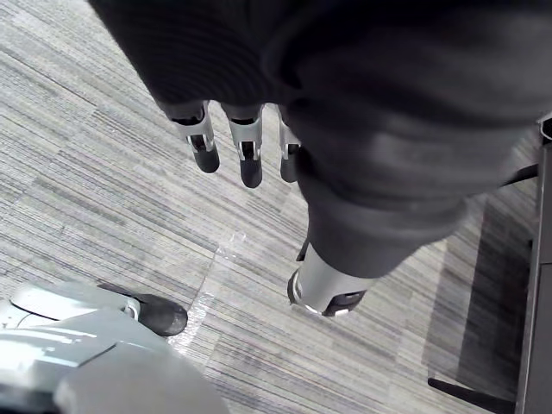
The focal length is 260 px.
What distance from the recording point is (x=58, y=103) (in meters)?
0.55

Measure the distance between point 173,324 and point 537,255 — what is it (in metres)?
0.91

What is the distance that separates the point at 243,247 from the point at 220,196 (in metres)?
0.14

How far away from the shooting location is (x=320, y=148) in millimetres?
61

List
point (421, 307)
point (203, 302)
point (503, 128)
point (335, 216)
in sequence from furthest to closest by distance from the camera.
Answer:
point (421, 307), point (203, 302), point (335, 216), point (503, 128)

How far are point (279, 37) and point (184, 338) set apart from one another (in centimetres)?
62.4

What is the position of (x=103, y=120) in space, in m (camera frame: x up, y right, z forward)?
(0.209, -0.393, 0.574)

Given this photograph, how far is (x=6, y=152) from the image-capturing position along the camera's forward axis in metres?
0.51

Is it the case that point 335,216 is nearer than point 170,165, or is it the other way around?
point 335,216

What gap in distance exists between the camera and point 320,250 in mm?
89

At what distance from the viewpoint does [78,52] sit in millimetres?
579

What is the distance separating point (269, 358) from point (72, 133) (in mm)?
653

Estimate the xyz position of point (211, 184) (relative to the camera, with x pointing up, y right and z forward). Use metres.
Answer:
(0.075, -0.171, 0.624)

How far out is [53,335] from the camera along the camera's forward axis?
0.481ft

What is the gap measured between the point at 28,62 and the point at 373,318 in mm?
1017

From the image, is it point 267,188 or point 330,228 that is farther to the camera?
point 267,188

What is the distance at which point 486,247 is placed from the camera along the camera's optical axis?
958 mm

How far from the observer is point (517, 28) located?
3.6cm

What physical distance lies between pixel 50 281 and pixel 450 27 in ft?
2.21

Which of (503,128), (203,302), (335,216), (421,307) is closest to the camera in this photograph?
(503,128)

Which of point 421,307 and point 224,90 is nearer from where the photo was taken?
point 224,90

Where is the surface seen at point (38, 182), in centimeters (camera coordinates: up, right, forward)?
(6.6, -48.8, 52.0)

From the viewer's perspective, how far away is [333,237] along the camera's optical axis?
3.10 inches
